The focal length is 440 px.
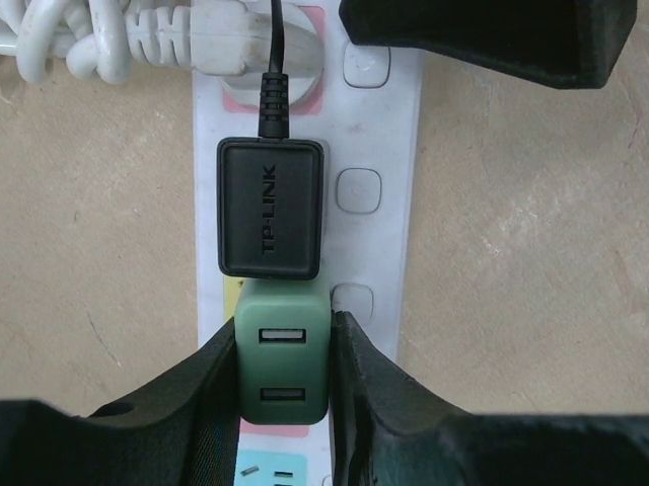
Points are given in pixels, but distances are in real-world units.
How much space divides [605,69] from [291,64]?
85mm

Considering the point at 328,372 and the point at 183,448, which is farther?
the point at 328,372

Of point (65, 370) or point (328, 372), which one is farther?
point (65, 370)

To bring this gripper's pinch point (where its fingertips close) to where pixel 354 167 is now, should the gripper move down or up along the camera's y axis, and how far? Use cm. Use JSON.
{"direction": "up", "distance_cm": 5.3}

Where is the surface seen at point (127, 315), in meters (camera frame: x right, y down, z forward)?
(-0.093, 0.034, 0.202)

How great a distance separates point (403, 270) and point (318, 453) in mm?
86

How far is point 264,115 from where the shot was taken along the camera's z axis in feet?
0.357

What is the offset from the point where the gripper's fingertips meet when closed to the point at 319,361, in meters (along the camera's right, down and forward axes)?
(0.009, 0.007, -0.029)

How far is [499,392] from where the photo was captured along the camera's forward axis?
0.198 m

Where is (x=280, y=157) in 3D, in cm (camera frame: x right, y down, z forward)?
(-1.1, -2.1, 10.5)

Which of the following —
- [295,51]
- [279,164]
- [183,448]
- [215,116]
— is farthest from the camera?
[215,116]

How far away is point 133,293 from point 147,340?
0.079 ft

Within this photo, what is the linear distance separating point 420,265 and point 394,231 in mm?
30

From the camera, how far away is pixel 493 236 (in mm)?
183

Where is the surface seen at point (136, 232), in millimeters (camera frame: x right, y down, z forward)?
(-84, -5, 193)

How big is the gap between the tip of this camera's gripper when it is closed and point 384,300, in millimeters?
45

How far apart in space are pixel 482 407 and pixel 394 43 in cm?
16.2

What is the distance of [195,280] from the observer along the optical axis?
19.6 centimetres

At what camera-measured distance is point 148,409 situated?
72 millimetres

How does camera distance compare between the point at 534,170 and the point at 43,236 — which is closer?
the point at 534,170

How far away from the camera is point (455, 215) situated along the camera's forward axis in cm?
18.2

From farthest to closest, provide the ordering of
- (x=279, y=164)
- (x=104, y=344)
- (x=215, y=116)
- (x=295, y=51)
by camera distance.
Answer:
1. (x=104, y=344)
2. (x=215, y=116)
3. (x=295, y=51)
4. (x=279, y=164)

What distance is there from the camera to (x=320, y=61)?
0.459 feet

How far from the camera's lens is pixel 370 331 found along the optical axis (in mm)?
181

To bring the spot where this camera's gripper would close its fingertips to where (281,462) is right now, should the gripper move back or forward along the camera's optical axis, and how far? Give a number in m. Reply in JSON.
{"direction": "forward", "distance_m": 0.036}

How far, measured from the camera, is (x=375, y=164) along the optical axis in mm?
157

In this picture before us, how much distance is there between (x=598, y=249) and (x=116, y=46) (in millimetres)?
190
